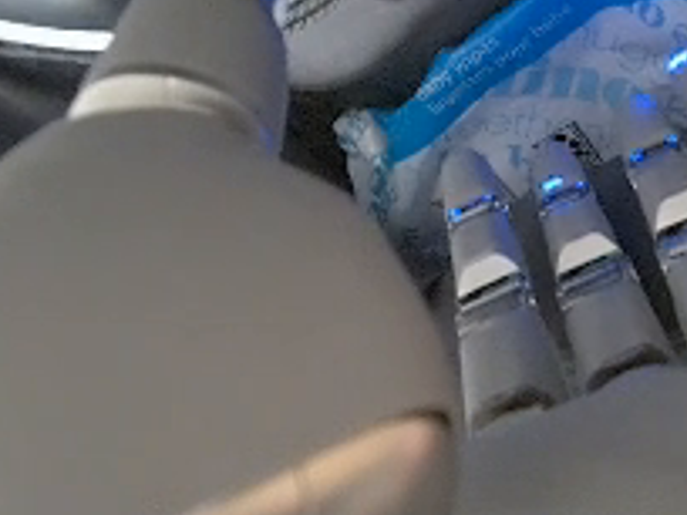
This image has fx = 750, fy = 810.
Input: How far does the camera sit from the surface at (405, 156)? Answer in centimeters. Just the number.
Output: 27
Input: Please verify whether the lens is less than 13 cm from the surface at (412, 132). (Y/N)
Output: N.
Input: How far is the surface at (671, 11) from me, looking through this camera? Answer in centimeters. Just the number.
Output: 21
Input: What distance is the surface at (399, 102) from the camera at? Answer in centimeters. Just the number.
Output: 28
Input: I'm checking: the surface at (395, 75) further than 13 cm from the camera? (Y/N)
Output: Y.
Input: What distance separates the surface at (668, 1) from the camera? Answer in centimeters. Just the number.
Output: 20
Input: what is distance between the surface at (405, 156) and the surface at (412, 132)
Answer in centimeters. Just the number.
Output: 1
